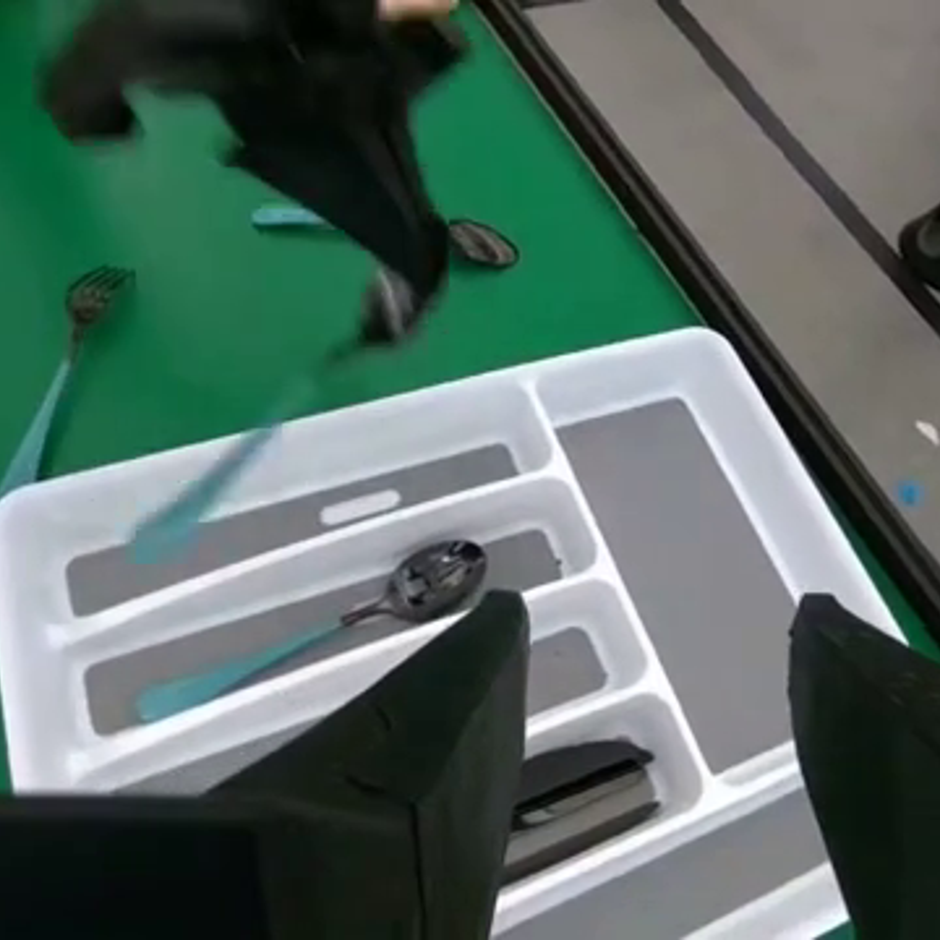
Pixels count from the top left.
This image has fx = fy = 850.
Say how far the tool tip is from the spoon seen at (437, 575). I need it in cm. A rough figure will do. 32 centimeters
